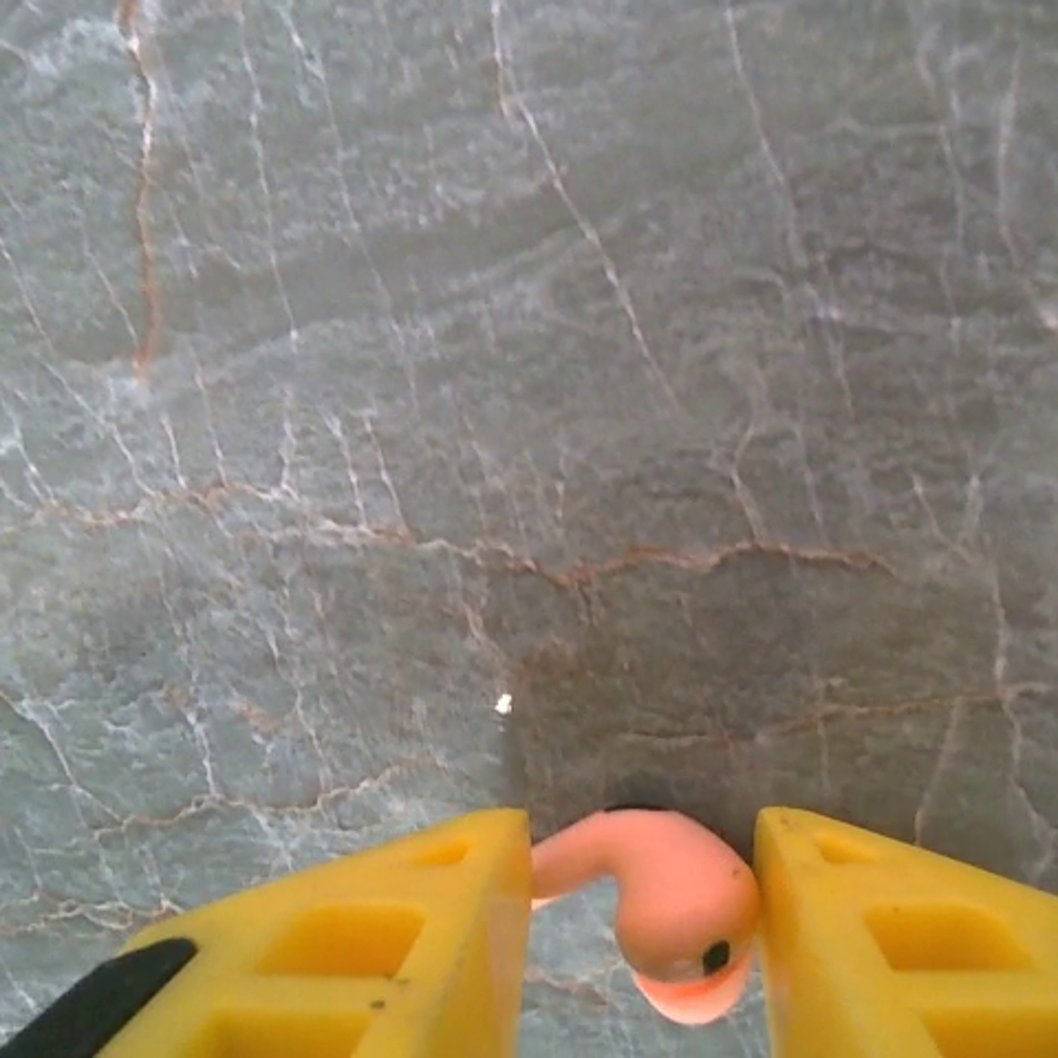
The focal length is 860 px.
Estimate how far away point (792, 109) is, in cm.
7.3
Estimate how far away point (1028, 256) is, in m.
0.071
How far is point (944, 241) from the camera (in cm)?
7.3
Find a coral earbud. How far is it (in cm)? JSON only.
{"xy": [686, 909], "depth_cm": 8.5}
